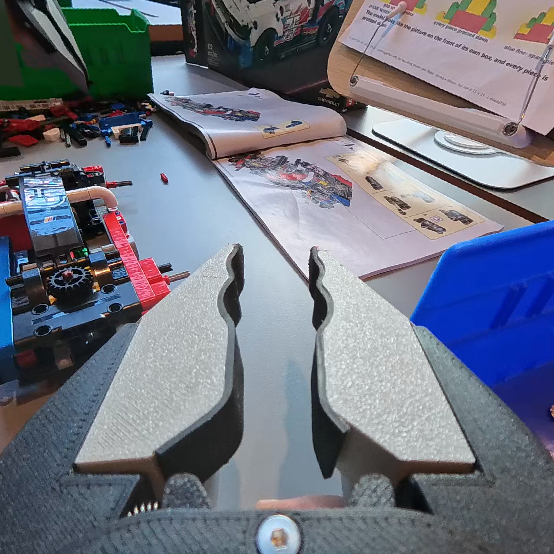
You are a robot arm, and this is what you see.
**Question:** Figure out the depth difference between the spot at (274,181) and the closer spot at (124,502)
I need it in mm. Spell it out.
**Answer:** three hundred thirty-three millimetres

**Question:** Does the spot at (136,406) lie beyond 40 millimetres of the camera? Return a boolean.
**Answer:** true

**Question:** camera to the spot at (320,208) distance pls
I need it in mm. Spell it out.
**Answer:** three hundred fifty-six millimetres

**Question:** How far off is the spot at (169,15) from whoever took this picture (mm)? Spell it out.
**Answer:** one thousand twenty-two millimetres

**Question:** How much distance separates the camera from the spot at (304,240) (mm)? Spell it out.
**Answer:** three hundred fifteen millimetres

